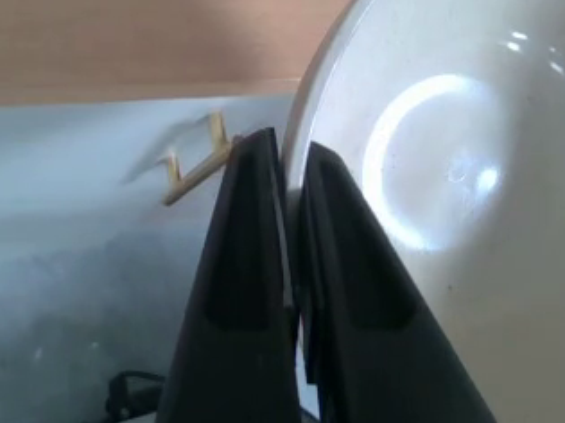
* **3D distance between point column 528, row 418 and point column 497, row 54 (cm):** 10.5
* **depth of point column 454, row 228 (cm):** 18.7
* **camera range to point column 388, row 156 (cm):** 17.5
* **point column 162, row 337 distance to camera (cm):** 96.2
